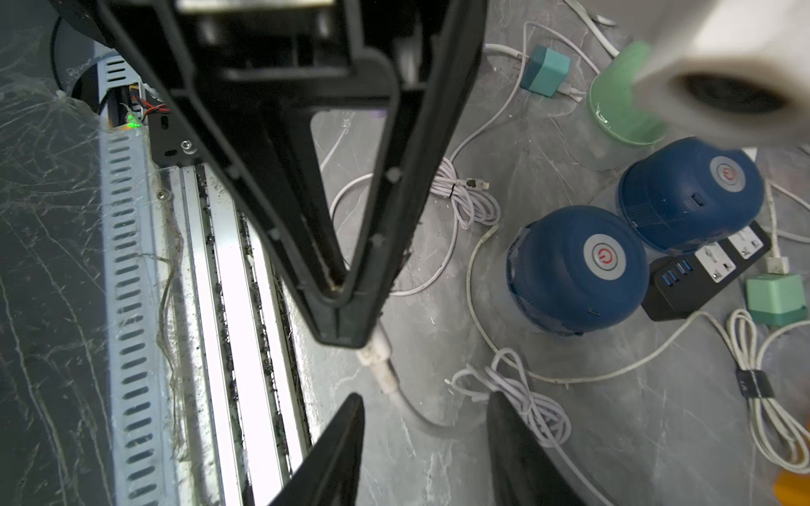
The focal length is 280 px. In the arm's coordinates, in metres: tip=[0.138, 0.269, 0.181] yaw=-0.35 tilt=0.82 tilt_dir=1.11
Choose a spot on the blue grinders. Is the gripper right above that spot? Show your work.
Blue grinders: at (579, 270)
Spot straight below the gripper: (396, 375)
Offset right in the image ≈ 0.109 m
Offset up in the image ≈ 0.064 m
Image right, in the arm's axes = (cos(yaw), sin(yaw)) = (cos(-0.35), sin(-0.35)) = (0.939, -0.343)
Image up, in the arm's axes = (-sin(yaw), cos(yaw)) = (0.343, 0.939)
Move = offset right * image right + offset up * image up = 0.109 * (0.939, -0.343) + 0.064 * (0.343, 0.939) = (0.124, 0.023) m
New position = tip + move = (0.138, 0.269) + (0.124, 0.023) = (0.262, 0.292) m
Length of the move = sqrt(0.124^2 + 0.023^2) = 0.126 m
Lined up (within 0.02 m)? 0.126 >= 0.02, so no
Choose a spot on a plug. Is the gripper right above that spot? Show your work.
Plug: at (378, 353)
Spot straight below the gripper: (396, 375)
Offset right in the image ≈ -0.014 m
Offset up in the image ≈ 0.016 m
Image right, in the arm's axes = (cos(yaw), sin(yaw)) = (cos(-0.35), sin(-0.35)) = (0.939, -0.343)
Image up, in the arm's axes = (-sin(yaw), cos(yaw)) = (0.343, 0.939)
Move = offset right * image right + offset up * image up = -0.014 * (0.939, -0.343) + 0.016 * (0.343, 0.939) = (-0.008, 0.020) m
New position = tip + move = (0.138, 0.269) + (-0.008, 0.020) = (0.130, 0.289) m
Length of the move = sqrt((-0.008)^2 + 0.020^2) = 0.022 m
Lined up (within 0.02 m)? 0.022 >= 0.02, so no
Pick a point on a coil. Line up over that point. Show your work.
Coil: at (519, 391)
Spot straight below the gripper: (396, 375)
Offset right in the image ≈ 0.115 m
Offset up in the image ≈ -0.012 m
Image right, in the arm's axes = (cos(yaw), sin(yaw)) = (cos(-0.35), sin(-0.35)) = (0.939, -0.343)
Image up, in the arm's axes = (-sin(yaw), cos(yaw)) = (0.343, 0.939)
Move = offset right * image right + offset up * image up = 0.115 * (0.939, -0.343) + (-0.012) * (0.343, 0.939) = (0.104, -0.051) m
New position = tip + move = (0.138, 0.269) + (0.104, -0.051) = (0.242, 0.218) m
Length of the move = sqrt(0.104^2 + (-0.051)^2) = 0.116 m
Lined up before moving (within 0.02 m)? 0.116 >= 0.02, so no
